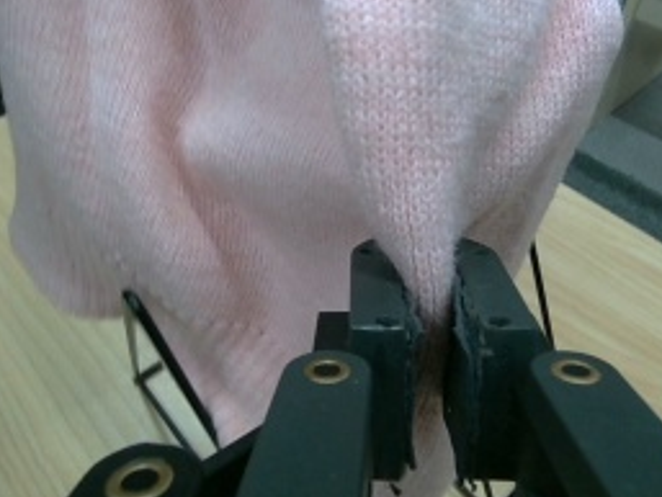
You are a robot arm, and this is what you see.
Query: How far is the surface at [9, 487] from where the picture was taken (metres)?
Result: 0.295 meters
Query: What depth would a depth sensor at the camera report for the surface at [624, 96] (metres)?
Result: 1.489 meters
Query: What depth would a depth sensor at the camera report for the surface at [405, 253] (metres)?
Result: 0.093 meters
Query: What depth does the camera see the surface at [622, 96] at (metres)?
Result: 1.465 meters
